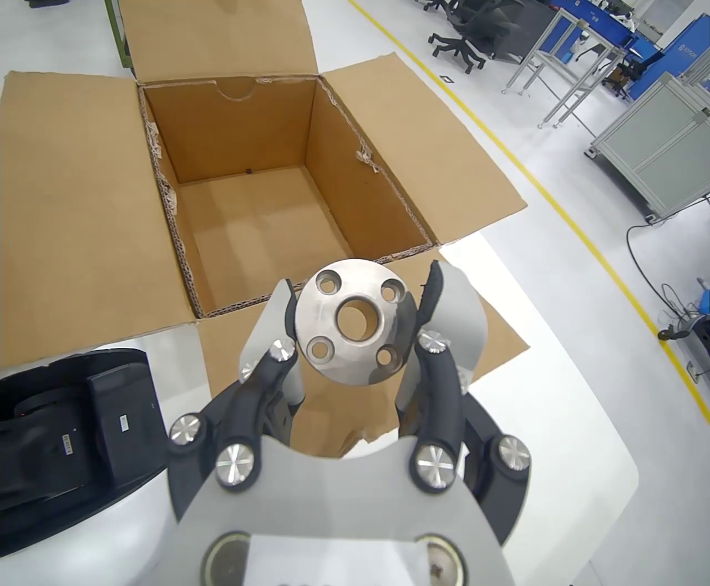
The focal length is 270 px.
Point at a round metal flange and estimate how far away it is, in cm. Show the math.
Location: (363, 359)
Endpoints: (339, 381), (369, 261)
Size in pixels = √((369 - 339)² + (381 - 261)²) = 124 px
Real size ≈ 5.5 cm
Depth = focal length × real size / size in pixels = 270 × 5.5 / 124 = 12.0 cm
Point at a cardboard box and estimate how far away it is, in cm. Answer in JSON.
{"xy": [161, 202], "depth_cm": 22.4}
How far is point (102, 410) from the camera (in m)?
0.56
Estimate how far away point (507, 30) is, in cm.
245.8
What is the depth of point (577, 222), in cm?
183.9
